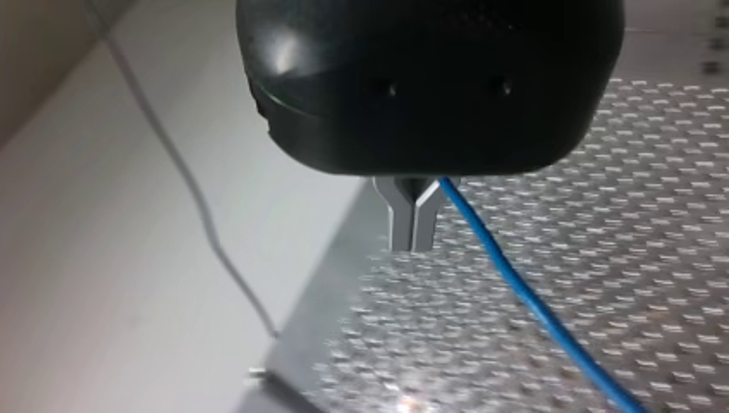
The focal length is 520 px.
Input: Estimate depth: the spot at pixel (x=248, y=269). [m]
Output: roughly 0.475 meters
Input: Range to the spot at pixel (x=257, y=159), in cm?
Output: roughly 56.1 centimeters
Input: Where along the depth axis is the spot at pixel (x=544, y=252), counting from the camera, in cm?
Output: roughly 39.1 centimeters
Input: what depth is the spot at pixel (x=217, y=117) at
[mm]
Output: roughly 626 millimeters
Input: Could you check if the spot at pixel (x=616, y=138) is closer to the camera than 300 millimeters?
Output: no
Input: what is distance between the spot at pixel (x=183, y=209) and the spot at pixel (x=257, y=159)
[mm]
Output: roughly 93 millimeters
